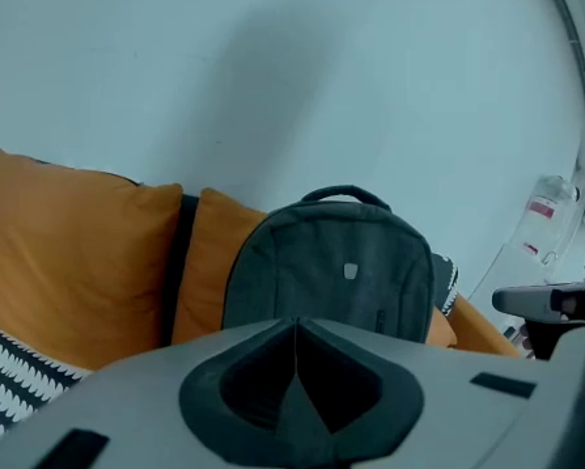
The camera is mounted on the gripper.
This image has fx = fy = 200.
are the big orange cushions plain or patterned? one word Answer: plain
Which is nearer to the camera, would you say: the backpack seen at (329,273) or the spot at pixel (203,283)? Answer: the backpack seen at (329,273)
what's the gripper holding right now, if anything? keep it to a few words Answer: nothing, it's empty
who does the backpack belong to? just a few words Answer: can't tell from the photo
